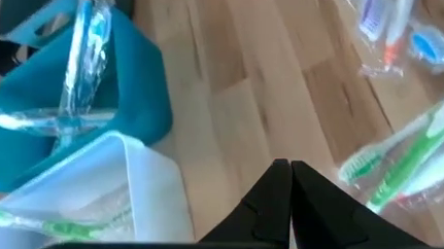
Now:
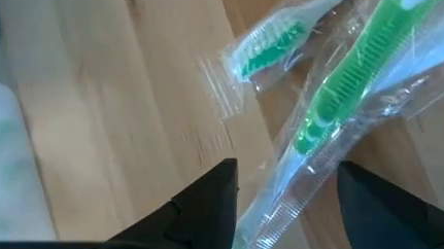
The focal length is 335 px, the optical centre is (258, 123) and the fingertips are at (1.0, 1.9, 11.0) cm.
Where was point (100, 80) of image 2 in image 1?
[239, 164]
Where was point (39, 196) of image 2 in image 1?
[191, 230]
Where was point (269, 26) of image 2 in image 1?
[362, 156]
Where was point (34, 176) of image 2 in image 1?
[188, 217]
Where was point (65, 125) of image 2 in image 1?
[211, 188]
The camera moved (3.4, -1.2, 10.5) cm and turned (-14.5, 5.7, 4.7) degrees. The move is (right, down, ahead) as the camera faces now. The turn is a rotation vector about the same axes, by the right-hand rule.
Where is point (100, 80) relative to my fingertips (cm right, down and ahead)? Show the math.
In image 1: (239, 164)
Lens distortion: small
Without the rotation = (239, 164) rotated by (14.5, -5.7, -4.7) degrees = (205, 82)
Shift in x = 205 − 100 = 105 px
Pixels from centre = 205 − 258 = -53 px
Depth = (focal length × move right − pixels from centre × move ahead) / shift = (335 × 3.4 − (-53) × 10.5) / 105 = (1139 − (-556.5)) / 105 = 1695.5 / 105 = 16.1 cm
Right of the camera = (x − centre x) × depth / focal length = (100 − 258) × 16.1 / 335 = -7.6 cm
Down from the camera = (y − centre y) × depth / focal length = (80 − 123) × 16.1 / 335 = -2.1 cm
From the fingertips = (right, down, depth) − fingertips = (-7.6, -2.1, 16.1) − (1.0, 1.9, 11.0) = (-8.6, -4.0, 5.1) cm
Would closing now pinch that exact spot? no
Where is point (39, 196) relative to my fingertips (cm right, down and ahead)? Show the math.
In image 1: (191, 230)
Lens distortion: small
Without the rotation = (191, 230) rotated by (14.5, -5.7, -4.7) degrees = (165, 150)
Shift in x = 165 − 39 = 126 px
Pixels from centre = 165 − 258 = -93 px
Depth = (focal length × move right − pixels from centre × move ahead) / shift = (335 × 3.4 − (-93) × 10.5) / 126 = (1139 − (-976.5)) / 126 = 2115.5 / 126 = 16.8 cm
Right of the camera = (x − centre x) × depth / focal length = (39 − 258) × 16.8 / 335 = -11.0 cm
Down from the camera = (y − centre y) × depth / focal length = (196 − 123) × 16.8 / 335 = 3.7 cm
From the fingertips = (right, down, depth) − fingertips = (-11.0, 3.7, 16.8) − (1.0, 1.9, 11.0) = (-12.0, 1.8, 5.8) cm
Would closing now pinch that exact spot? no
